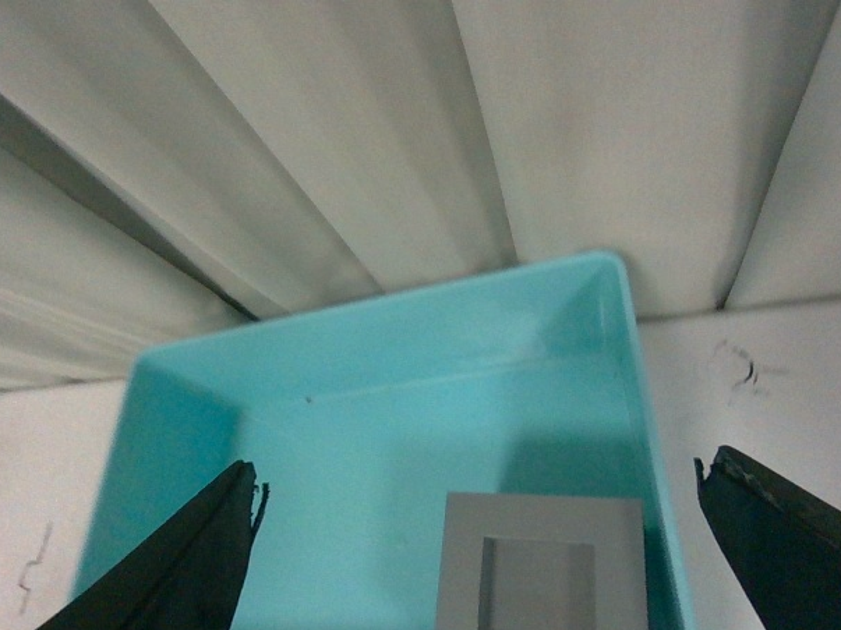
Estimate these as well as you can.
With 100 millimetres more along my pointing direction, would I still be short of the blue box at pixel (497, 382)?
yes
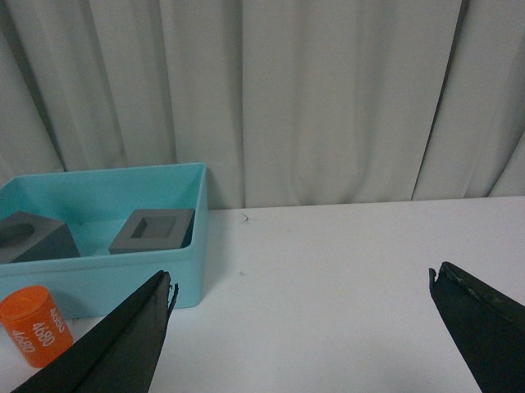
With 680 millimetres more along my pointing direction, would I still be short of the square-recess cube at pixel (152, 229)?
no
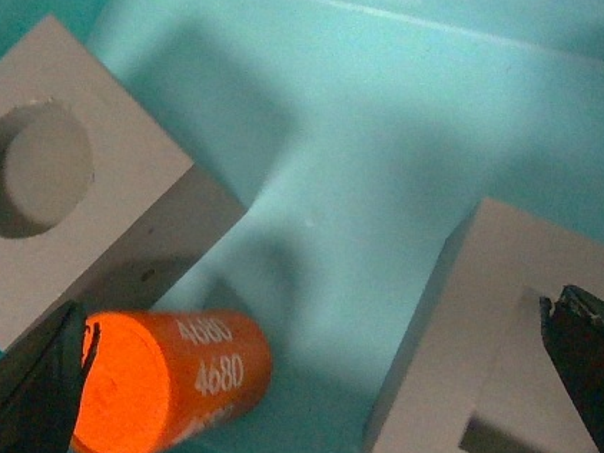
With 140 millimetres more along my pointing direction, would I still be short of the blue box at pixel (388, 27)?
yes
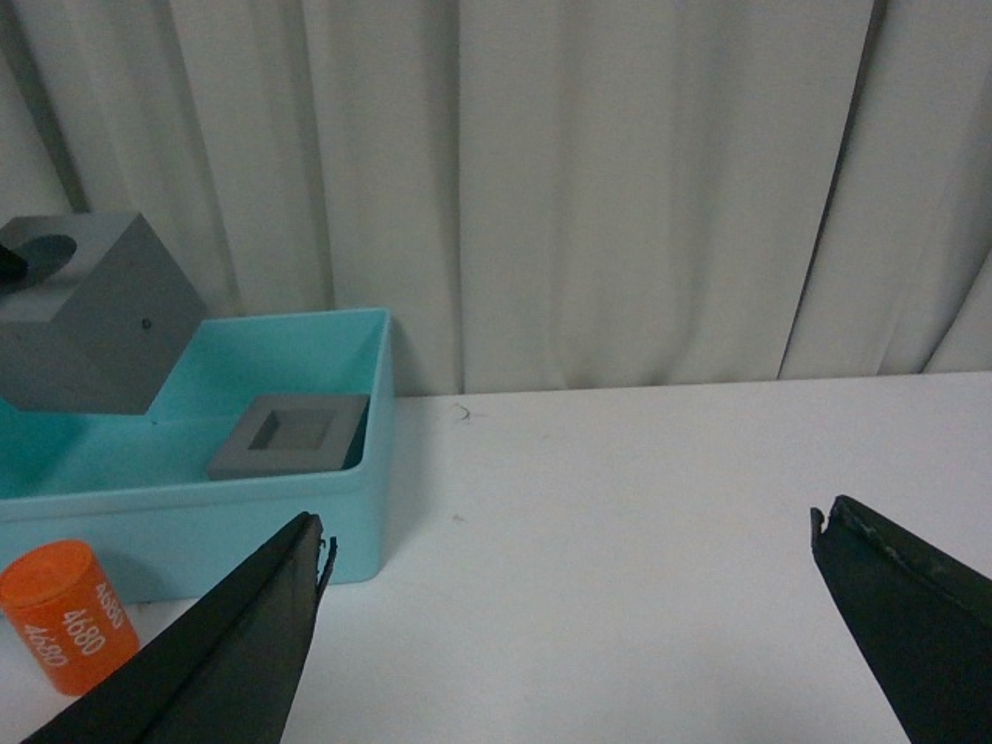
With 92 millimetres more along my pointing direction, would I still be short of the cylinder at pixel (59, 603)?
yes
